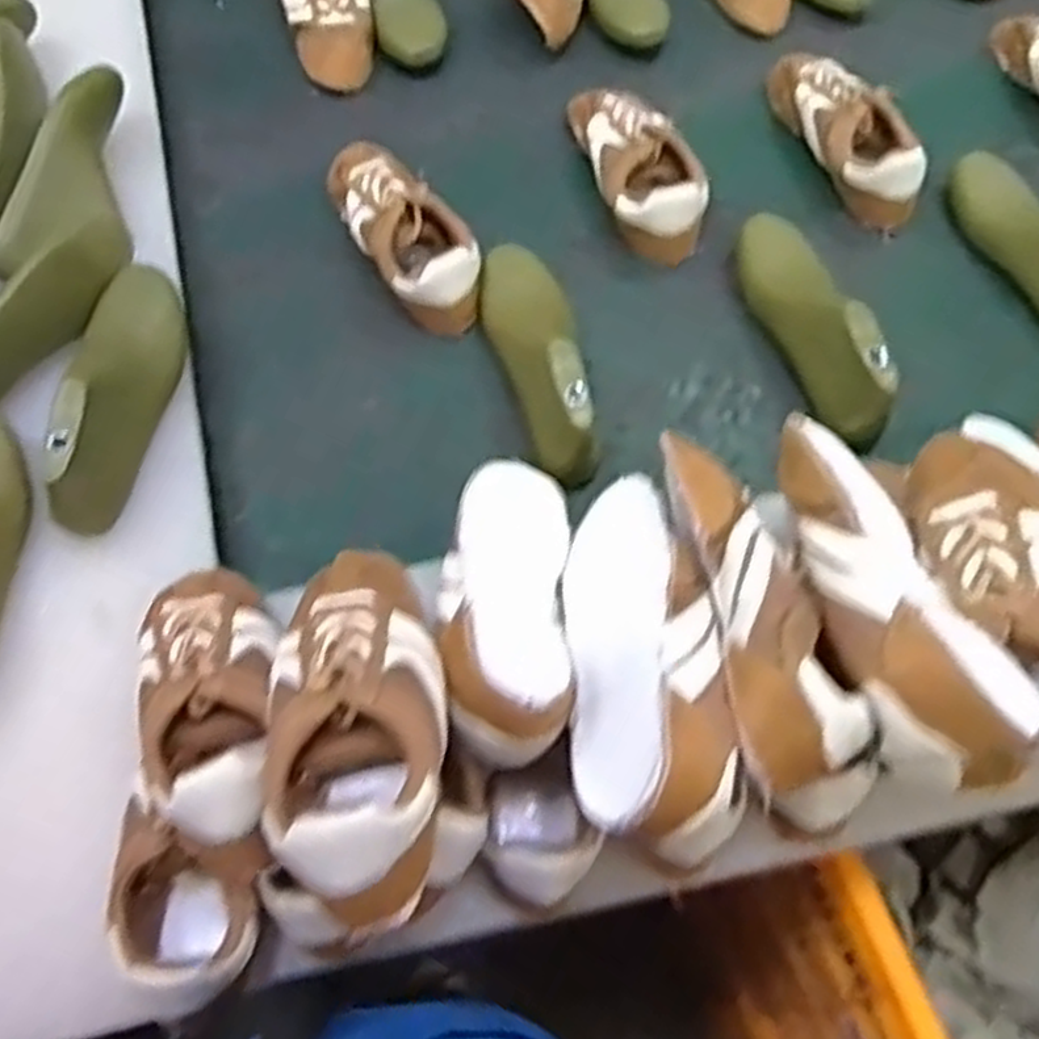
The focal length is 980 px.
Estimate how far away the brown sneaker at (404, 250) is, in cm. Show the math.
Opposite edges: (340, 151), (475, 322)
Real size parallel to the image plane ~ 19.4 cm
Apparent size = sqrt((475 - 340)**2 + (322 - 151)**2) = 218 px
Distance = focal length * real size / apparent size = 980 * 19.4 / 218 = 87.2 cm
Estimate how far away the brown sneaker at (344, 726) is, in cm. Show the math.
Opposite edges: (371, 552), (342, 941)
Real size parallel to the image plane ~ 20.6 cm
Apparent size = sqrt((371 - 342)**2 + (941 - 552)**2) = 390 px
Distance = focal length * real size / apparent size = 980 * 20.6 / 390 = 51.8 cm
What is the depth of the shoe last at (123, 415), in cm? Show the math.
Opposite edges: (167, 276), (57, 523)
Real size parallel to the image plane ~ 19.7 cm
Apparent size = sqrt((167 - 57)**2 + (523 - 276)**2) = 270 px
Distance = focal length * real size / apparent size = 980 * 19.7 / 270 = 71.5 cm
